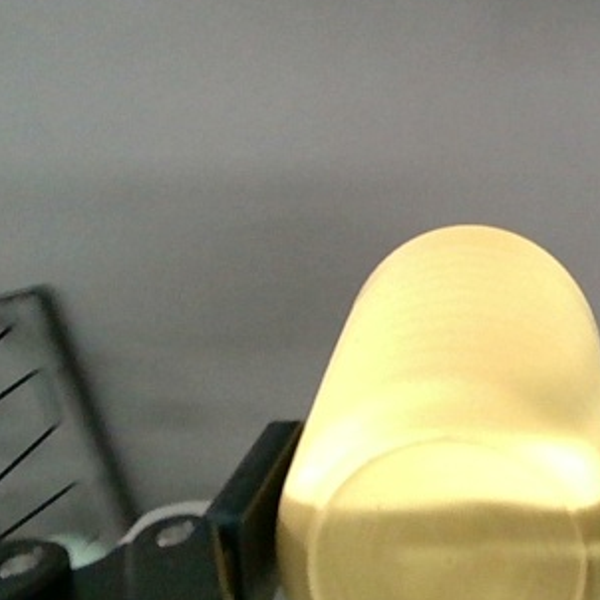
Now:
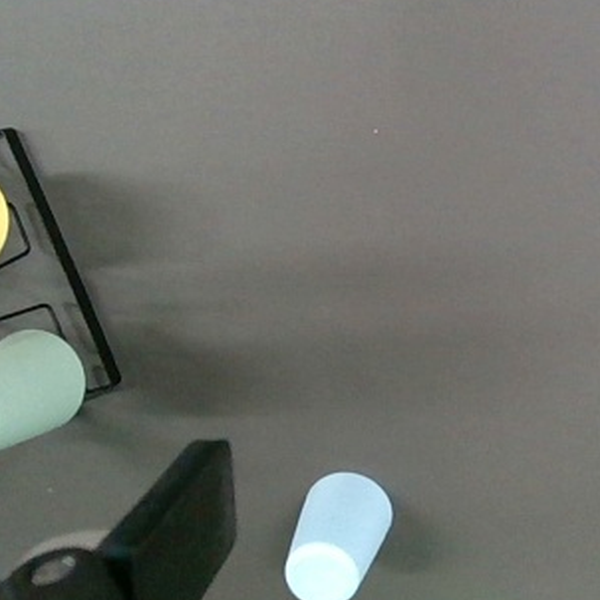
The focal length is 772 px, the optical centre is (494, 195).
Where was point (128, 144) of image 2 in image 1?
[180, 307]
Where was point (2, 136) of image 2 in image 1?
[34, 293]
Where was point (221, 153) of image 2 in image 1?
[289, 322]
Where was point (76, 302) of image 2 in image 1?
[108, 476]
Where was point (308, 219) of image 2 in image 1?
hidden
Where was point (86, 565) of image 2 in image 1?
on the gripper
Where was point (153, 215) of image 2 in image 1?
[207, 386]
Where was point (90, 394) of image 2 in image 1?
hidden
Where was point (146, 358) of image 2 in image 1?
hidden
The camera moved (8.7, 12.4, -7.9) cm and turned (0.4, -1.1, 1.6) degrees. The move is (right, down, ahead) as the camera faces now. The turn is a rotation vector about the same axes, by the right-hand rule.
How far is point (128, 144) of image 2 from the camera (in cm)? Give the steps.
Match in image 1: (180, 307)
Lens distortion: small
Without the rotation = (180, 307) rotated by (-0.4, 1.1, -1.6) degrees = (200, 320)
Parallax in y = 320 − 144 = 176 px
Pixels from centre = 320 − 195 = 125 px
Depth = (focal length × move down − pixels from centre × move ahead) / parallax = (772 × 12.4 − 125 × (-7.9)) / 176 = (9572.8 − (-987.5)) / 176 = 10560.3 / 176 = 60.0 cm
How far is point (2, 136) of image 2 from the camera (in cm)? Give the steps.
Match in image 1: (34, 293)
Lens distortion: small
Without the rotation = (34, 293) rotated by (-0.4, 1.1, -1.6) degrees = (56, 310)
Parallax in y = 310 − 136 = 174 px
Pixels from centre = 310 − 195 = 115 px
Depth = (focal length × move down − pixels from centre × move ahead) / parallax = (772 × 12.4 − 115 × (-7.9)) / 174 = (9572.8 − (-908.5)) / 174 = 10481.3 / 174 = 60.2 cm
